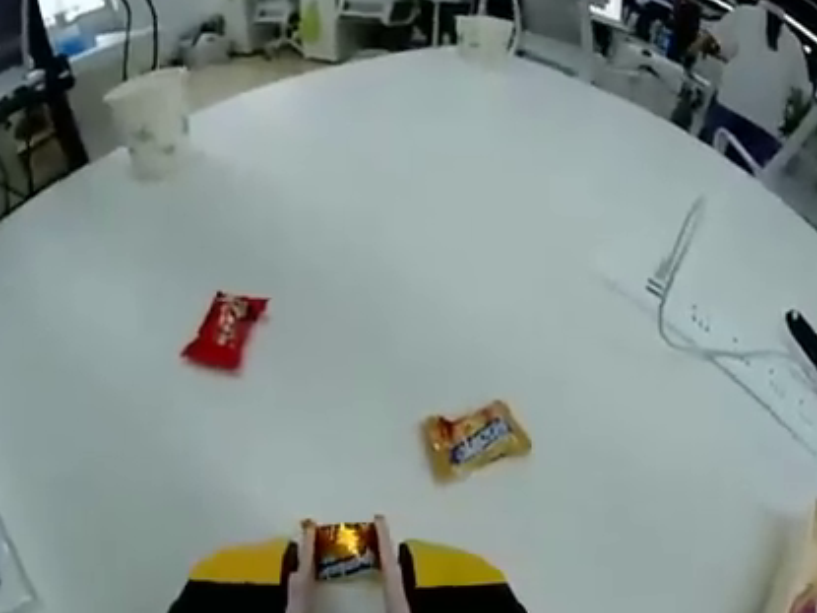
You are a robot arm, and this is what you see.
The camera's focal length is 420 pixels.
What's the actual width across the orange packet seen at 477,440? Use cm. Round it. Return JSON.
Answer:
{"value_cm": 2}
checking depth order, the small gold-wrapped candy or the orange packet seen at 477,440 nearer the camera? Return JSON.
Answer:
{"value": "small gold-wrapped candy"}
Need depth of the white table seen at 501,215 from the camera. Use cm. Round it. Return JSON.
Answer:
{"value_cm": 27}
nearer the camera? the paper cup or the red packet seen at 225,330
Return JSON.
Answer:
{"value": "red packet"}
